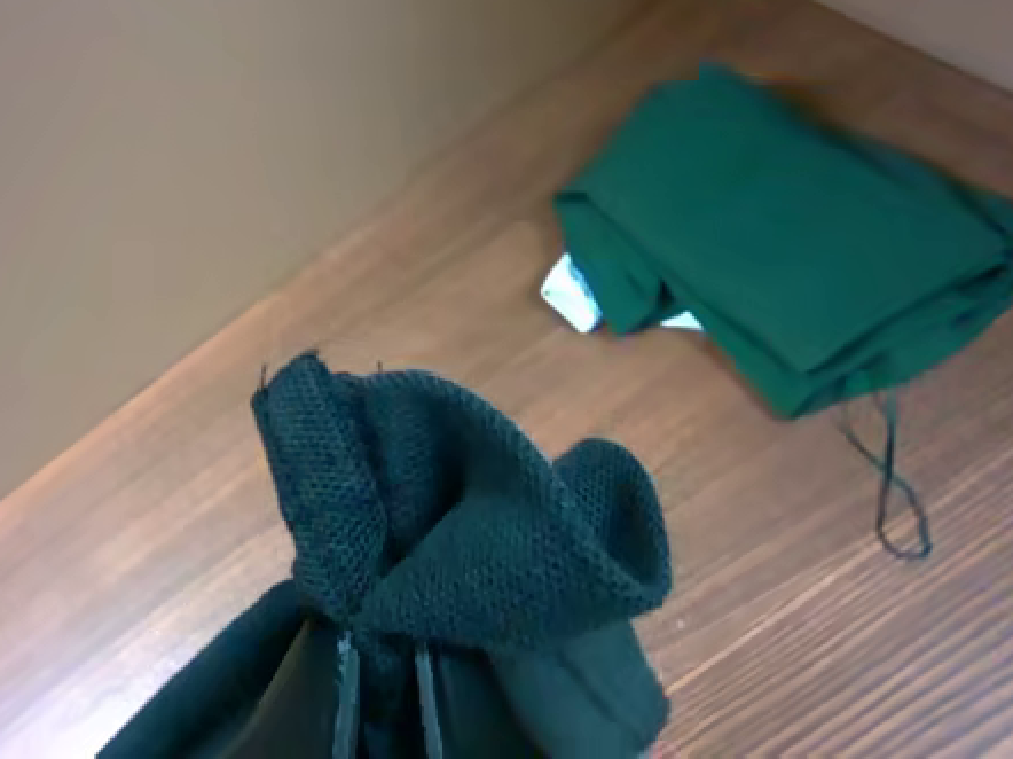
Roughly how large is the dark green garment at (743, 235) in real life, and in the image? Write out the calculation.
Real size ≈ 28.3 cm
Edge pixels: (592, 165), (968, 341)
Apparent size = √((968 - 592)² + (341 - 165)²) = 415 px
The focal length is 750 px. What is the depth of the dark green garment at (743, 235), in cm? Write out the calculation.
Distance = focal length × real size / apparent size = 750 × 28.3 / 415 = 51.1 cm
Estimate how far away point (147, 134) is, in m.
0.594
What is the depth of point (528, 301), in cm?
63.7
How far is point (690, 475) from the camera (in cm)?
51.5
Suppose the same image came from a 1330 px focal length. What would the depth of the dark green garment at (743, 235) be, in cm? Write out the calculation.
Distance = focal length × real size / apparent size = 1330 × 28.3 / 415 = 90.7 cm
